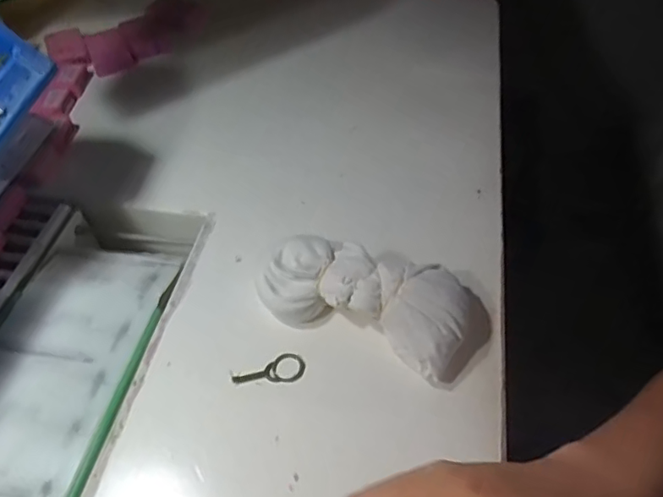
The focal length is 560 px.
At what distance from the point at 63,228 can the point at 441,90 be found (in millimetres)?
413

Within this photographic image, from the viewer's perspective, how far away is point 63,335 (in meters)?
0.417

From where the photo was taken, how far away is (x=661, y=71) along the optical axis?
1.138 m

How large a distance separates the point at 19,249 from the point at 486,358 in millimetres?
403

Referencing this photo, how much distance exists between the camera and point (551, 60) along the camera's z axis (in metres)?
1.216

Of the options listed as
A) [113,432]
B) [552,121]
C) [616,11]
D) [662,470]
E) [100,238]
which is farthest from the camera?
[552,121]

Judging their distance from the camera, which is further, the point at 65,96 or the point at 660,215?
the point at 660,215

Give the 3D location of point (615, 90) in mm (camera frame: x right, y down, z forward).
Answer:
(634, -354, 1245)

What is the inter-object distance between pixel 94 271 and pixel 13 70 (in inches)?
6.51

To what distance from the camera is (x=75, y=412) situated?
38.0 cm

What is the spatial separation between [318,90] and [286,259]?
0.274 metres

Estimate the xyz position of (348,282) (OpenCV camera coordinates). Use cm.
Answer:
(1.2, 2.4, 39.6)

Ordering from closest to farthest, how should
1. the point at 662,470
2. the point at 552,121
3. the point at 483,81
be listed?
the point at 662,470 < the point at 483,81 < the point at 552,121

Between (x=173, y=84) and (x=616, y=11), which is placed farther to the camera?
(x=616, y=11)

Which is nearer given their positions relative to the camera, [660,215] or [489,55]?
[489,55]

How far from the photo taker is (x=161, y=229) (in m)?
0.521

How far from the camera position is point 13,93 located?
38.9 centimetres

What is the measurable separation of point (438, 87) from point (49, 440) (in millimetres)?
497

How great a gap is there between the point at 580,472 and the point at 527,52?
1.122m

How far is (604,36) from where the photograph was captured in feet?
3.638

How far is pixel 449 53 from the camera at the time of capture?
613mm

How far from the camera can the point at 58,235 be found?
50.7cm

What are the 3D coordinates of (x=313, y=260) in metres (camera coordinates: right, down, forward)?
(-0.014, 0.009, 0.423)
